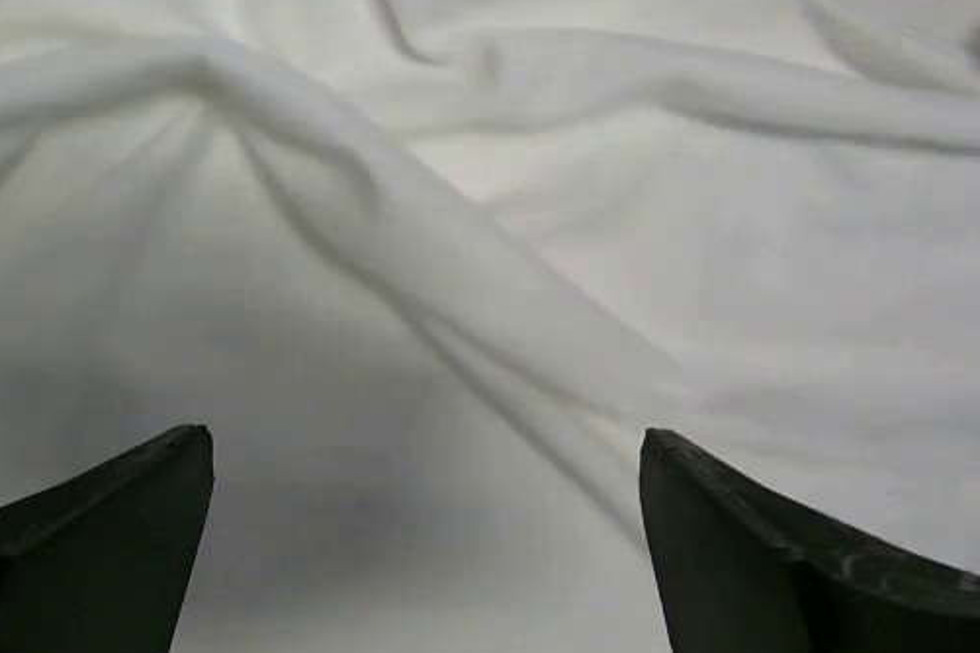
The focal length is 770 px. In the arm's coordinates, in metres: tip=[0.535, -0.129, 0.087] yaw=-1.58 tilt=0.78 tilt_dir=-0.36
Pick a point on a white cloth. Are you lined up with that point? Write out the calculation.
White cloth: at (421, 186)
Where the gripper would land if lowered straight down: (349, 378)
Error right in the picture ≈ 0.021 m
Error up in the picture ≈ 0.053 m
Picture right, in the arm's axes = (cos(yaw), sin(yaw)) = (cos(-1.58), sin(-1.58)) = (-0.009, -1.000)
Picture up, in the arm's axes = (-sin(yaw), cos(yaw)) = (1.000, -0.009)
Move = error right * picture right + error up * picture up = 0.021 * (-0.009, -1.000) + 0.053 * (1.000, -0.009) = (0.053, -0.021) m
Goal = tip + move = (0.535, -0.129) + (0.053, -0.021) = (0.588, -0.150) m
Distance to move = sqrt(0.053^2 + (-0.021)^2) = 0.057 m
Lined up (within 0.02 m)? 0.057 >= 0.02, so no
